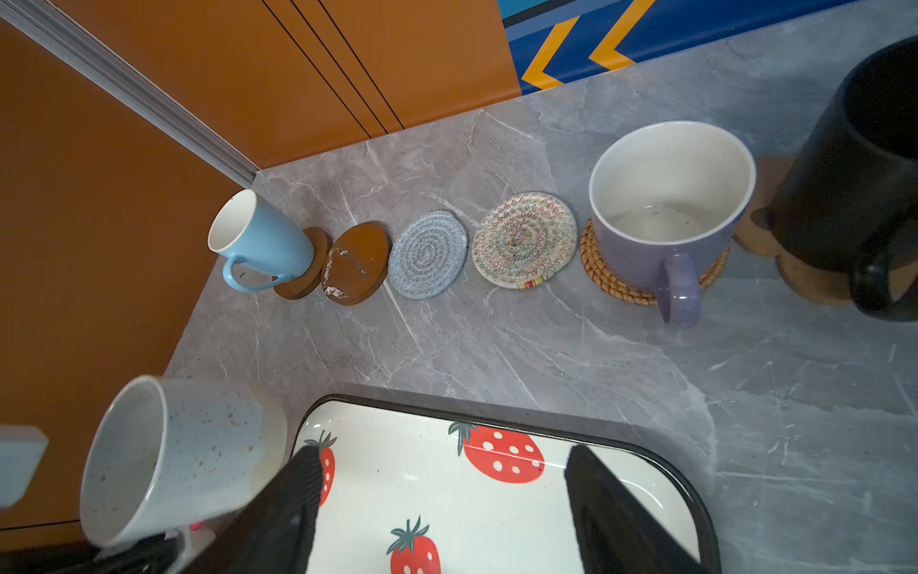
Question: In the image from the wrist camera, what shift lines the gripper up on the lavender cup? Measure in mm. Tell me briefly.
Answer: 173 millimetres right and 41 millimetres up.

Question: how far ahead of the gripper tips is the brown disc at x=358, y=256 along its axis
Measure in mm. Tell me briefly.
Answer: 329 millimetres from the fingertips.

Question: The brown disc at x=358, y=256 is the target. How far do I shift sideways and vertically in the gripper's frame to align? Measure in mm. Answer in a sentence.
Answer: You'd move 113 millimetres left and 79 millimetres down.

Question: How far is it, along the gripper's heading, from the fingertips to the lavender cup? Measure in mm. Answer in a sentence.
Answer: That'd be 184 millimetres.

